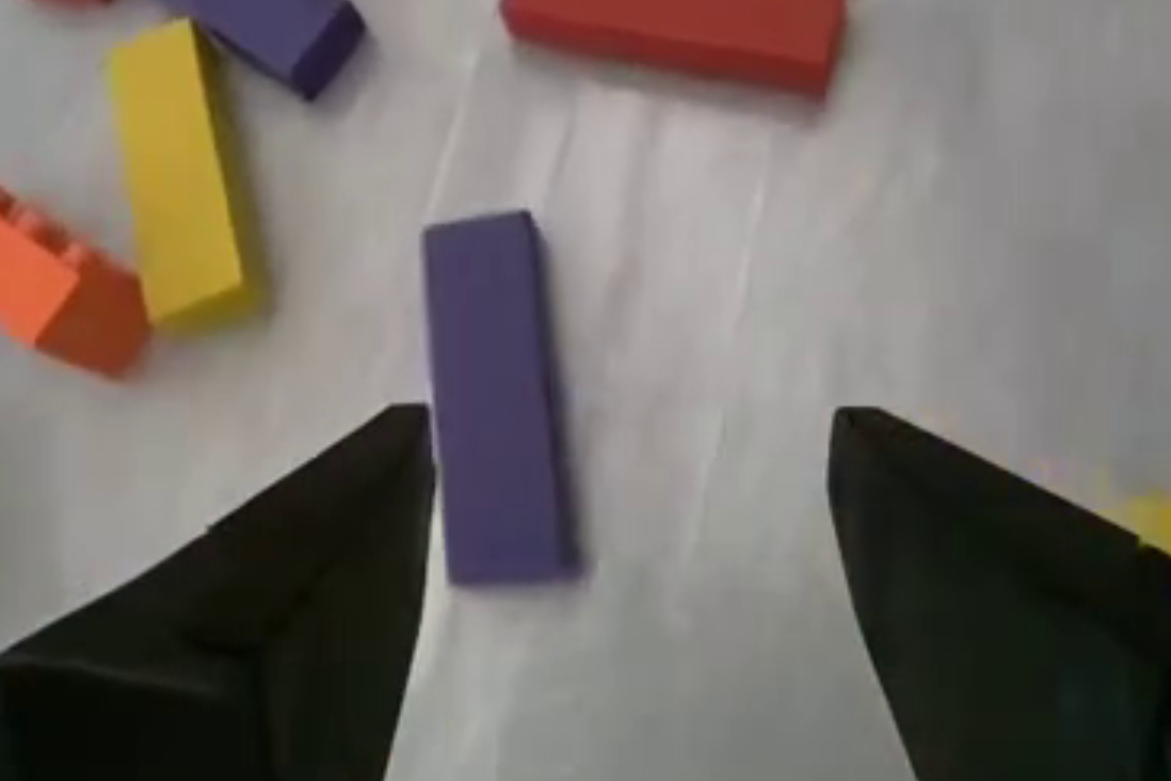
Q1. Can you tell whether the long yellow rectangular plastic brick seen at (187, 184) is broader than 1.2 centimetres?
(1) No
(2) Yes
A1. 2

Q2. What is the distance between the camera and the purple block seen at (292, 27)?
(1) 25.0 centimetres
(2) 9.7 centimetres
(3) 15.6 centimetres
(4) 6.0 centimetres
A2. 1

